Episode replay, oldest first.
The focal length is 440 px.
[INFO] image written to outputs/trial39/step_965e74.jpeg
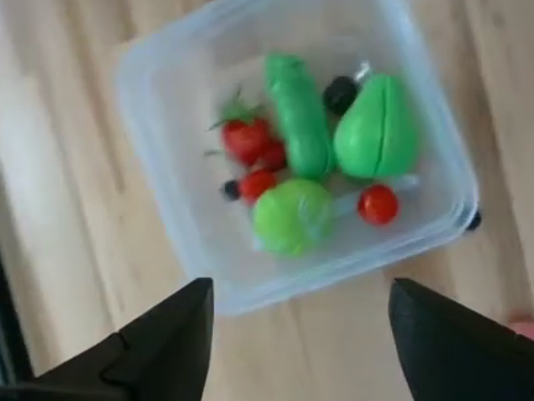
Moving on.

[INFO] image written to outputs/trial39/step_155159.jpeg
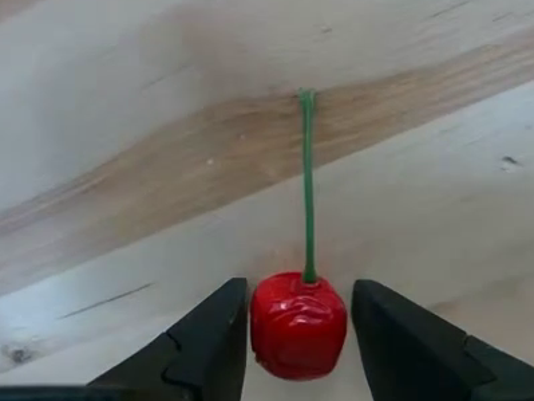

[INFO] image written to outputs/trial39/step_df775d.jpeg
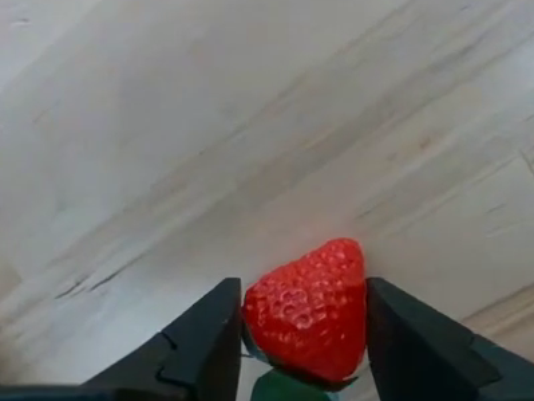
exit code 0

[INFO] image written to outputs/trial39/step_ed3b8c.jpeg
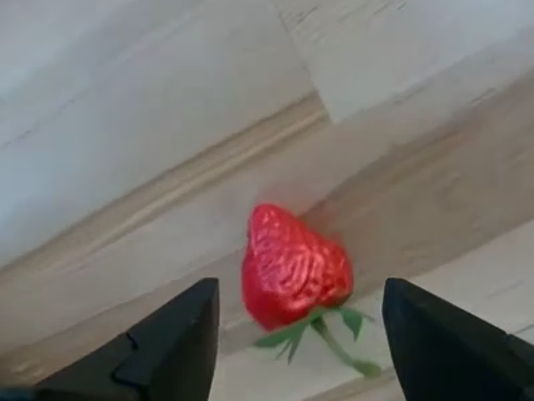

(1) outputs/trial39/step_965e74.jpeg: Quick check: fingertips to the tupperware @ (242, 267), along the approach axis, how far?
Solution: Around 19.6 centimetres to go.
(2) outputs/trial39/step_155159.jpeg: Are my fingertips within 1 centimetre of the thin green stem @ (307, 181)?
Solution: No
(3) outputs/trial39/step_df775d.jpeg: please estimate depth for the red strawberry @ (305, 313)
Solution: Roughly 9.8 centimetres.
